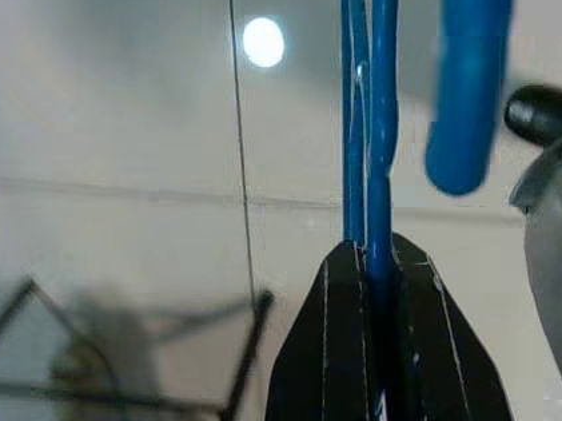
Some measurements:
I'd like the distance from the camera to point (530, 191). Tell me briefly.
Its depth is about 27 cm.
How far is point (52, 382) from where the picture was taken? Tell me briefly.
101 cm.
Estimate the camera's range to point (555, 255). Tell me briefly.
Depth: 22 cm.
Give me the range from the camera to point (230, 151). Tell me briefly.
Close to 78 cm.
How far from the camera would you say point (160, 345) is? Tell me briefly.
It's about 93 cm away.
